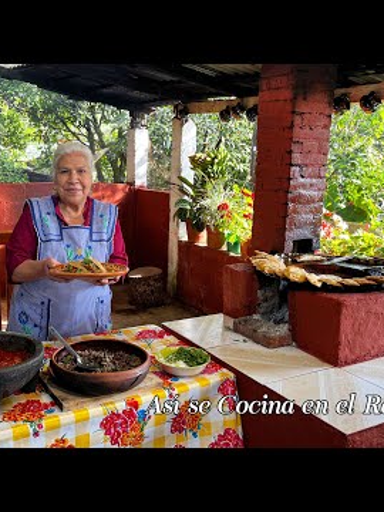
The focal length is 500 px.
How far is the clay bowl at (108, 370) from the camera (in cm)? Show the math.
Edges: (49, 366), (150, 366)
Physical size ≈ 34.5 cm
Size in the image = 150 - 49 = 101 px
Depth = focal length * physical size / size in the image = 500 * 34.5 / 101 = 170.8 cm
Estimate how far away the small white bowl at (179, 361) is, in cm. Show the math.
Edges: (155, 359), (210, 359)
Physical size ≈ 21.4 cm
Size in the image = 210 - 155 = 55 px
Depth = focal length * physical size / size in the image = 500 * 21.4 / 55 = 194.5 cm
